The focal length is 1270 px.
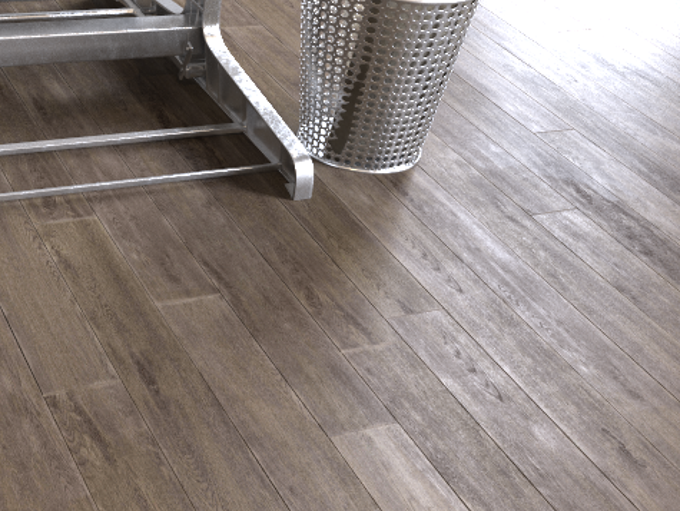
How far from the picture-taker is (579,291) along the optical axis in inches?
84.2

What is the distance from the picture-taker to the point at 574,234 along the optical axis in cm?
230

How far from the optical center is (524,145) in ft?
8.47

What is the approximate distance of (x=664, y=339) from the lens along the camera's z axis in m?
2.06

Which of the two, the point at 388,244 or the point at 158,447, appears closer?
the point at 158,447

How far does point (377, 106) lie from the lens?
2.27 metres

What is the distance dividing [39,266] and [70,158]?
14.0 inches

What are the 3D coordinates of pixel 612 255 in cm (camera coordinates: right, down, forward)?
(47, 0, 226)

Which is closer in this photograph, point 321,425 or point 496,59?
point 321,425

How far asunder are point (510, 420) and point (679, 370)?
0.33 meters

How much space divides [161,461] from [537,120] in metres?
1.37

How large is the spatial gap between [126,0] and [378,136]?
77cm

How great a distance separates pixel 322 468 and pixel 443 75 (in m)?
0.91

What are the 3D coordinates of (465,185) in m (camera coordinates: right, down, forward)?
(0.24, -0.13, 2.39)

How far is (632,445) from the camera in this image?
1816 mm

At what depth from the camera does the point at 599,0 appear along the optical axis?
3443mm

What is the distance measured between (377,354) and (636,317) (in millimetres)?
476

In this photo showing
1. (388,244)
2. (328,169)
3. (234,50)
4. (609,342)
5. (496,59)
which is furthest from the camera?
(496,59)

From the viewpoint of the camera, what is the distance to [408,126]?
2327mm

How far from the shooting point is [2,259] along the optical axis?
6.32 ft

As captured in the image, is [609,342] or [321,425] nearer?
[321,425]

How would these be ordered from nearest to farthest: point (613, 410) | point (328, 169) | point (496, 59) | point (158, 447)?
1. point (158, 447)
2. point (613, 410)
3. point (328, 169)
4. point (496, 59)

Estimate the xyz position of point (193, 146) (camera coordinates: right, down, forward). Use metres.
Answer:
(-0.27, -0.20, 2.34)
